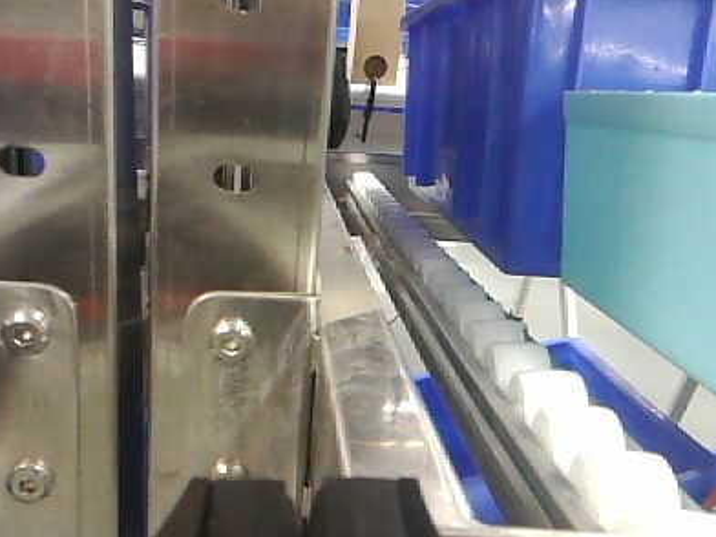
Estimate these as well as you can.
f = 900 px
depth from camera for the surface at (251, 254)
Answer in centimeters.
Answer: 26.1 centimeters from the camera.
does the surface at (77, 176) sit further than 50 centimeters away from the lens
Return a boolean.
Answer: False
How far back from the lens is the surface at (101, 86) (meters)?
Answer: Roughly 0.233 meters from the viewpoint.
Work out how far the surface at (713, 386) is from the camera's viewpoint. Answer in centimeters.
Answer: Maybe 33.7 centimeters.
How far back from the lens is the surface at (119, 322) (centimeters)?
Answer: 25.9 centimeters or so.
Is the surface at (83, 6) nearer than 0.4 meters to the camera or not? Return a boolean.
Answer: True
